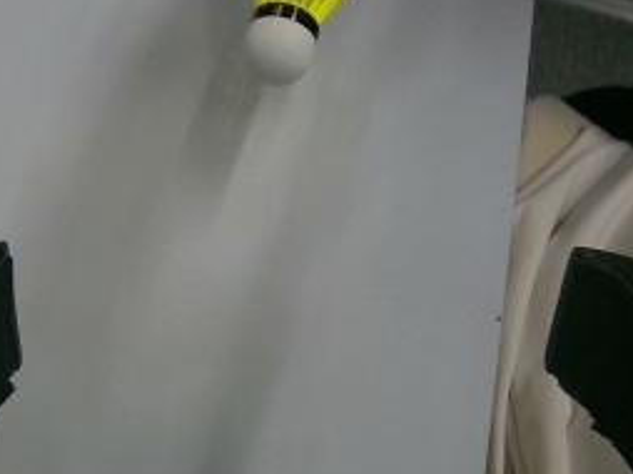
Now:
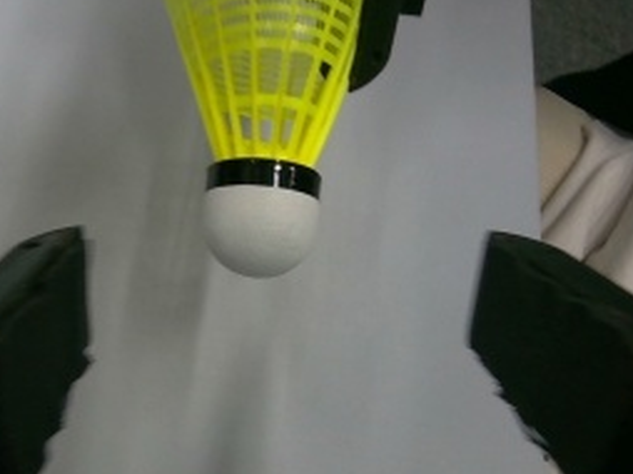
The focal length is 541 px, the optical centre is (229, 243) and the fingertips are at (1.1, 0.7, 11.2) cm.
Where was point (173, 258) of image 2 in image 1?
[222, 121]
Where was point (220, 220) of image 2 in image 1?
[254, 36]
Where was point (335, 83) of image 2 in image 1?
out of view
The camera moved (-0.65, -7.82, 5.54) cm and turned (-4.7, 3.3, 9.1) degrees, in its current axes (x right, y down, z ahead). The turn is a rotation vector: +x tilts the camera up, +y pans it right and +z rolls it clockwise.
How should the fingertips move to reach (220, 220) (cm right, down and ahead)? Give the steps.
Match in image 1: (254, 36)
Lens distortion: small
Without the rotation = (254, 36) rotated by (4.7, -3.3, -9.1) degrees = (185, -16)
Parallax in y = -16 - 220 = -236 px
Pixels from centre = -16 - 243 = -259 px
Depth = (focal length * move down - pixels from centre * move ahead) / parallax = (541 * (-7.82) - (-259) * 5.54) / (-236) = (-4230.62 - (-1434.86)) / (-236) = -2795.76 / (-236) = 11.8 cm
Right of the camera = (x - centre x) * depth / focal length = (220 - 229) * 11.8 / 541 = -0.2 cm
Down from the camera = (y - centre y) * depth / focal length = (220 - 243) * 11.8 / 541 = -0.5 cm
From the fingertips = (right, down, depth) - fingertips = (-0.2, -0.5, 11.8) - (1.1, 0.7, 11.2) = (-1.3, -1.2, 0.6) cm
Between the fingers? maybe
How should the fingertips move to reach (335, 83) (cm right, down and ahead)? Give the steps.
Match in image 1: out of view, so can't triangulate
Depth by eye: about 12.5 cm
Right of the camera = (x - centre x) * depth / focal length = (335 - 229) * 12.5 / 541 = 2.4 cm
Down from the camera = (y - centre y) * depth / focal length = (83 - 243) * 12.5 / 541 = -3.7 cm
From the fingertips = (right, down, depth) - fingertips = (2.4, -3.7, 12.5) - (1.1, 0.7, 11.2) = (1.3, -4.4, 1.3) cm
Between the fingers? no
